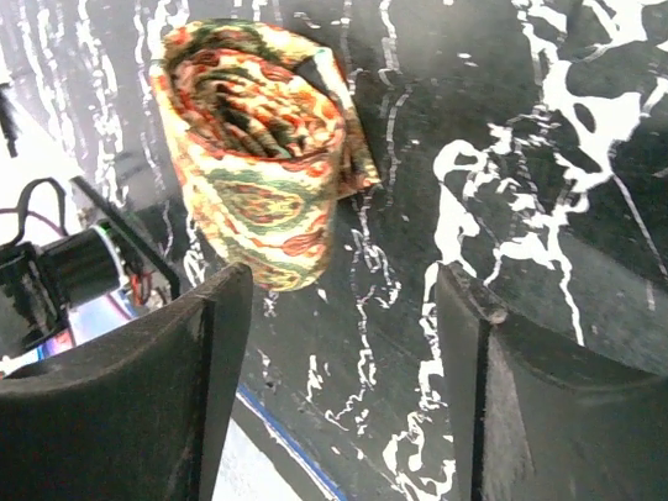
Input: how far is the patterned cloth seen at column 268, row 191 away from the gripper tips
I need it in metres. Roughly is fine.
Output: 0.05 meters from the fingertips.
